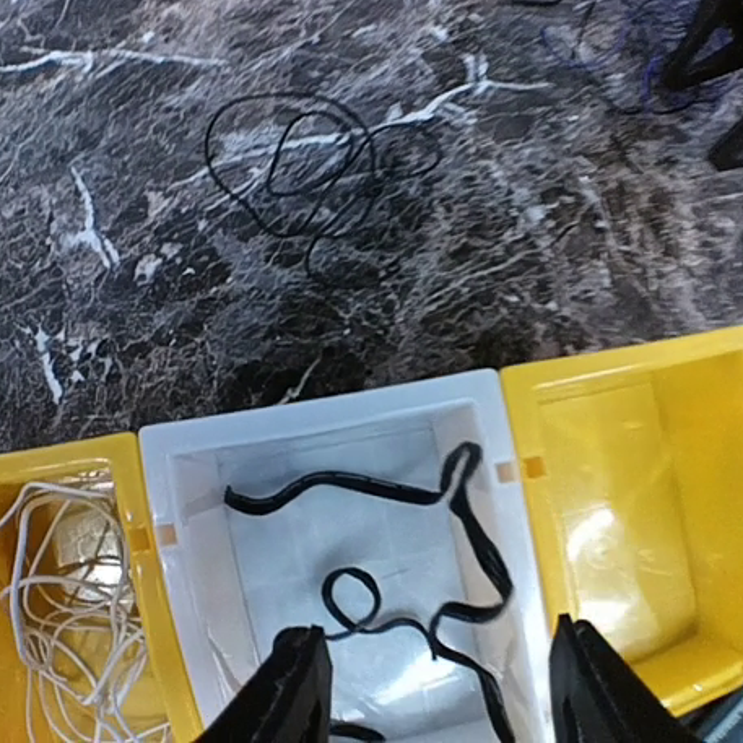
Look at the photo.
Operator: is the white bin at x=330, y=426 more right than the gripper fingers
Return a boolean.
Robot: False
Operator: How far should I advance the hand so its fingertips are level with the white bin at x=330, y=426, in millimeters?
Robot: Roughly 86 millimeters.
